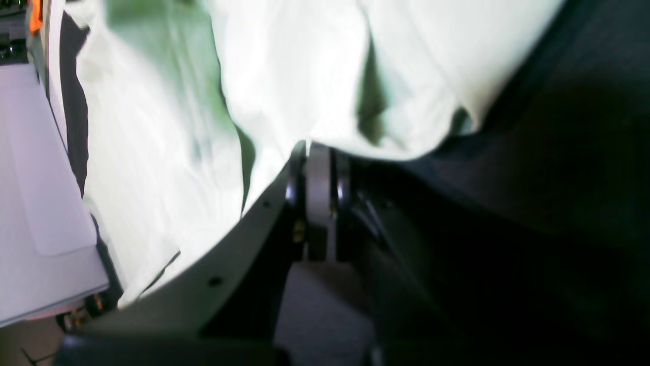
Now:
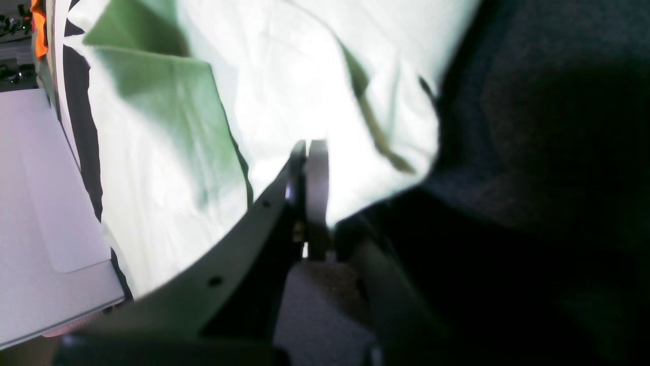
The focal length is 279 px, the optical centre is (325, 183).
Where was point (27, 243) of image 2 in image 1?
[8, 224]
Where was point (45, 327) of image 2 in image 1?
[28, 311]
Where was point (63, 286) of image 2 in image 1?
[47, 270]
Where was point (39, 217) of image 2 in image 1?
[22, 197]
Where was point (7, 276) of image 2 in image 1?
out of view
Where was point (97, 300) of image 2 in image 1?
[83, 285]
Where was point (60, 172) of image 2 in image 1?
[45, 151]
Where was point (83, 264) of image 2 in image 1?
[68, 247]
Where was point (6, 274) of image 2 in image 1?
out of view
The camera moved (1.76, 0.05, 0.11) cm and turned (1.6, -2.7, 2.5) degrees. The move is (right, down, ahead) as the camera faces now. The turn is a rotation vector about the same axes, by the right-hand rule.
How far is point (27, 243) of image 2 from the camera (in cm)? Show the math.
Match in image 1: (8, 224)
Lens distortion: too large to triangulate
Depth by eye ≈ 52.2 cm
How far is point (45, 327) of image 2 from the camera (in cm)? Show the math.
Match in image 1: (28, 311)
Lens distortion: too large to triangulate
Depth by eye ≈ 47.0 cm
